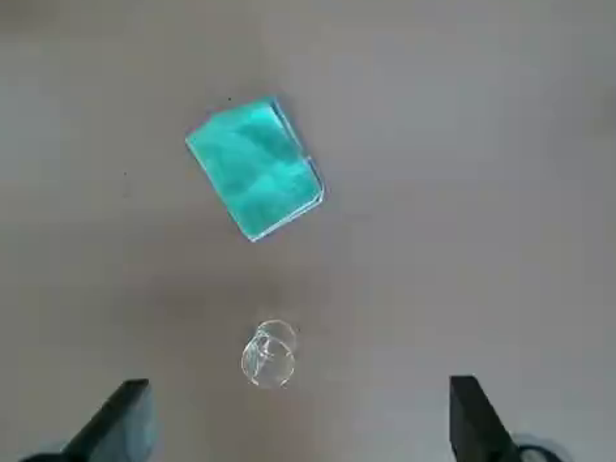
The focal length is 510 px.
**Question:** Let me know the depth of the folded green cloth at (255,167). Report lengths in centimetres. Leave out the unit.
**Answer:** 59.6

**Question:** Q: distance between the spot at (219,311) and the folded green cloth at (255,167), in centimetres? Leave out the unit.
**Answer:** 18.6

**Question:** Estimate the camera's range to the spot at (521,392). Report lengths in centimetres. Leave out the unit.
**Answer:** 64.5

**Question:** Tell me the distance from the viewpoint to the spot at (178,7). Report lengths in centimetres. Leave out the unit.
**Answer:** 58.3

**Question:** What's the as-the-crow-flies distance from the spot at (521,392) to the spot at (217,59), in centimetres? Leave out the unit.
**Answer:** 56.2

